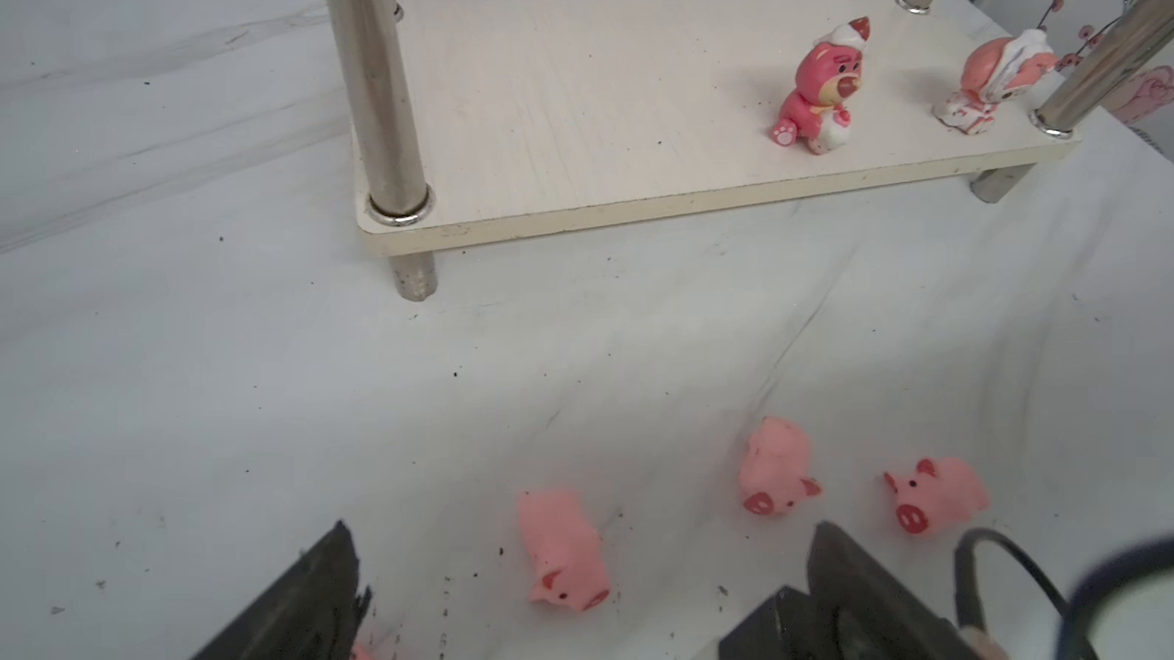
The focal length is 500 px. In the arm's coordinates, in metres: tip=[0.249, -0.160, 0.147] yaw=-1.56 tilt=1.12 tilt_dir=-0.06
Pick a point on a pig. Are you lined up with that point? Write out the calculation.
Pig: pixel (566, 556)
Where the gripper would land if lowered straight down: (530, 624)
Error right in the picture ≈ 0.011 m
Error up in the picture ≈ 0.019 m
Picture right, in the arm's axes = (cos(yaw), sin(yaw)) = (cos(-1.56), sin(-1.56)) = (0.011, -1.000)
Picture up, in the arm's axes = (-sin(yaw), cos(yaw)) = (1.000, 0.011)
Move = error right · picture right + error up · picture up = 0.011 · (0.011, -1.000) + 0.019 · (1.000, 0.011) = (0.019, -0.011) m
Goal = tip + move = (0.249, -0.160) + (0.019, -0.011) = (0.268, -0.171) m
Distance to move = √(0.019² + (-0.011)²) = 0.022 m
Lined up (within 0.02 m)? 0.022 ≥ 0.02, so no
